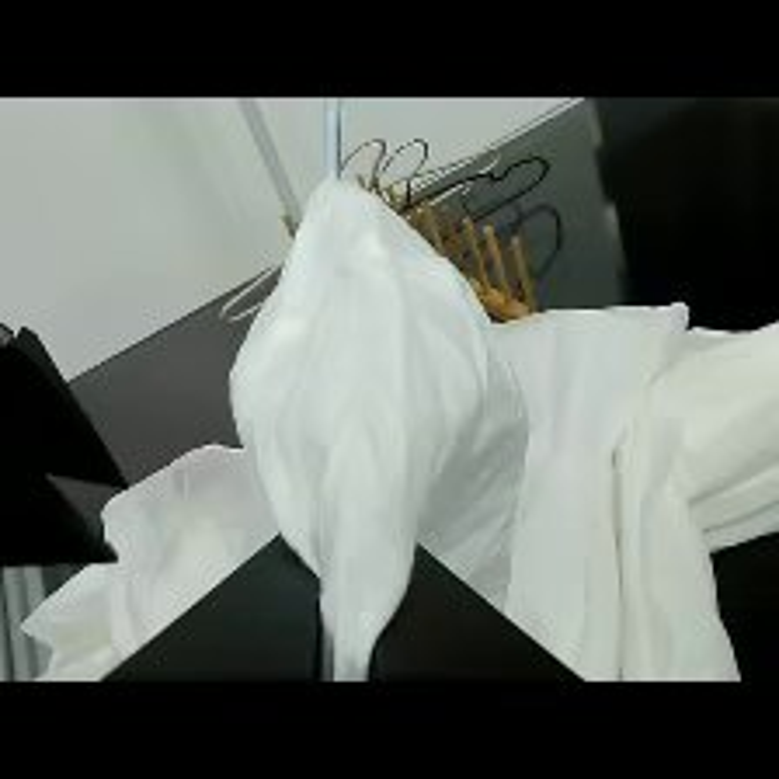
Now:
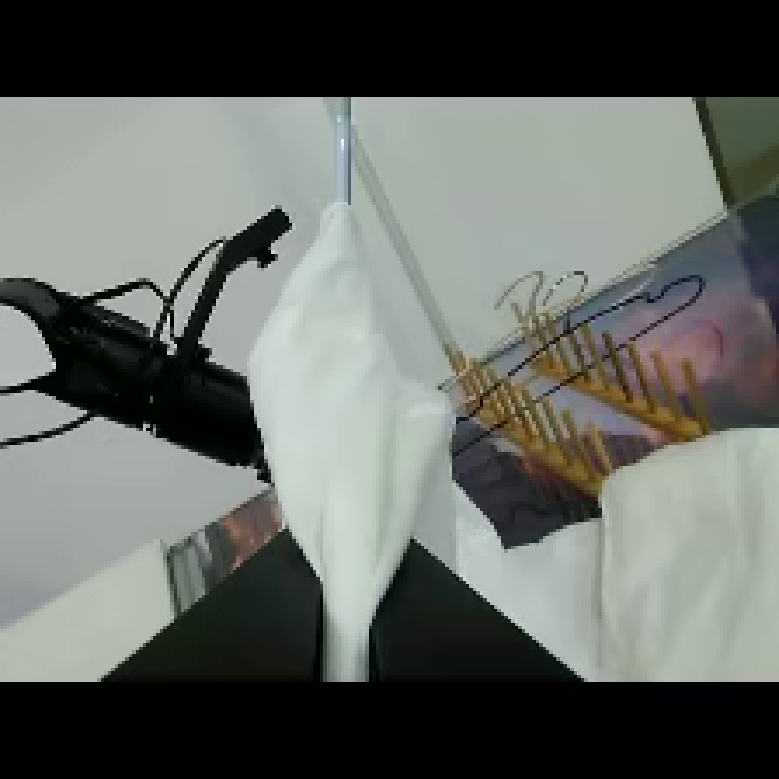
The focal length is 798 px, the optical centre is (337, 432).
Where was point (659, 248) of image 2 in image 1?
[506, 134]
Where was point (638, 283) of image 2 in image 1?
[482, 165]
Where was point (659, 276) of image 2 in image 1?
[504, 159]
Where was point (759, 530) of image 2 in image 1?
[565, 407]
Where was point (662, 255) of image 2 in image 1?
[509, 140]
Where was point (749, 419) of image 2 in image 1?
[572, 303]
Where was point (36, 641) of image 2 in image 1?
out of view
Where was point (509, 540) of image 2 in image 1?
hidden
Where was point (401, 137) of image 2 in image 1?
out of view
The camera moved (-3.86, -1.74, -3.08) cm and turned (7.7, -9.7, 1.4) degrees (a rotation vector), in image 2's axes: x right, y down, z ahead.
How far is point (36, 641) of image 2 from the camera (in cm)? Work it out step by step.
In image 1: out of view, so can't triangulate
Estimated depth ≈ 105.1 cm
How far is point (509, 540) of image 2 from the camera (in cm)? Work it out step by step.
In image 1: hidden, so can't triangulate
Estimated depth ≈ 76.1 cm
